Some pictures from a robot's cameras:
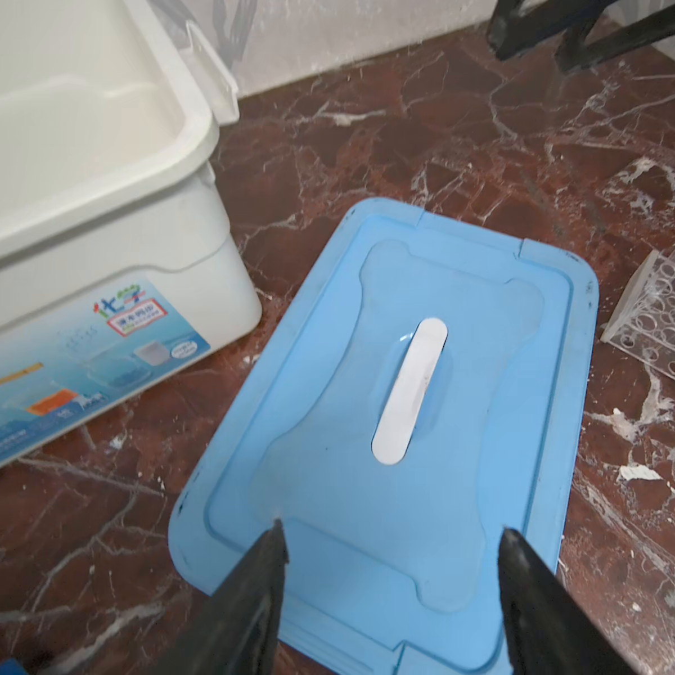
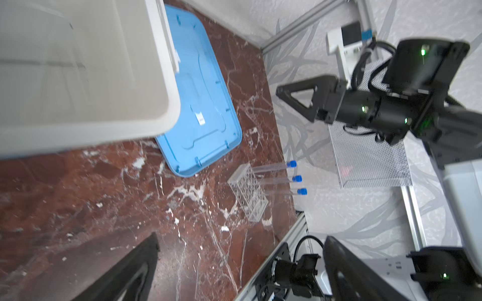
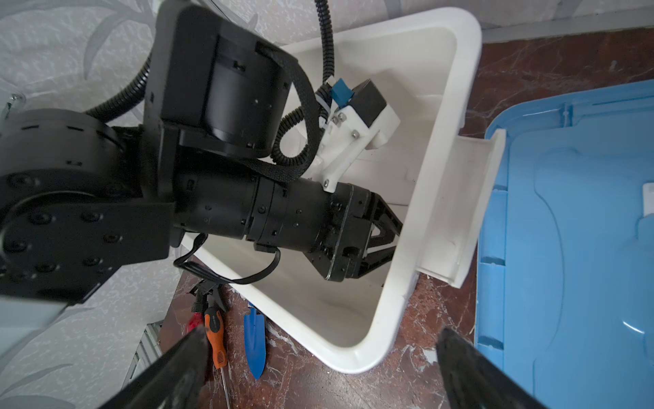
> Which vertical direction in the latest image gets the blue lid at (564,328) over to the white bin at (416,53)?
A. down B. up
B. up
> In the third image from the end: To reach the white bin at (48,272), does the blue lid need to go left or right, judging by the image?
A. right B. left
B. left
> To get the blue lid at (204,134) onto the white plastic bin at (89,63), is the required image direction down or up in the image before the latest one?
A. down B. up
B. up
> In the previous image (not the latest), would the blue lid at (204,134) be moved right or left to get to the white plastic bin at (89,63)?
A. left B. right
A. left
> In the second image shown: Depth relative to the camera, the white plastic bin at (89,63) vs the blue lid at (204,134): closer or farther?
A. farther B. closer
B. closer
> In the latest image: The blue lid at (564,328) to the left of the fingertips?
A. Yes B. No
B. No
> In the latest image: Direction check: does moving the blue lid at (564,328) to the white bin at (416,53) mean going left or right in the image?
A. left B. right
A. left
